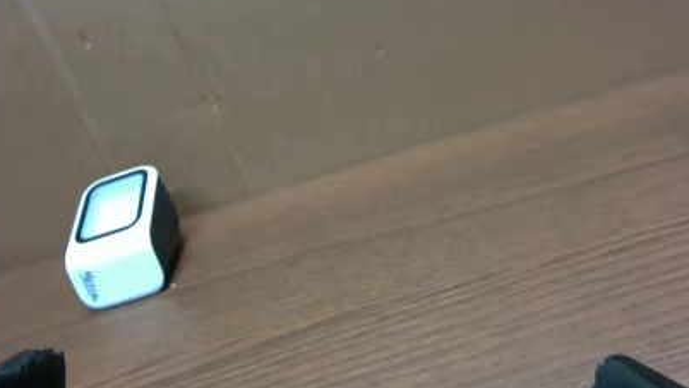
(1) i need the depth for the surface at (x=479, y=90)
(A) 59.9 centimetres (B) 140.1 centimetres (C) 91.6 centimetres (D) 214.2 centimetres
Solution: (A) 59.9 centimetres
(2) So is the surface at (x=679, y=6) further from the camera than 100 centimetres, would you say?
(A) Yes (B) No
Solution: (B) No
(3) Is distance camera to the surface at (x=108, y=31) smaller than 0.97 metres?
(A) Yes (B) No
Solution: (A) Yes
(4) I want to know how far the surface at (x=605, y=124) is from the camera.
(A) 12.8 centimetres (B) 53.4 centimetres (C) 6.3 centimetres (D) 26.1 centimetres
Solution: (B) 53.4 centimetres
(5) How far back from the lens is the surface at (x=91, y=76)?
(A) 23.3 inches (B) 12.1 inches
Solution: (A) 23.3 inches
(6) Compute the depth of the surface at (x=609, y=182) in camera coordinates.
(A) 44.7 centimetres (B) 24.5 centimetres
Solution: (A) 44.7 centimetres
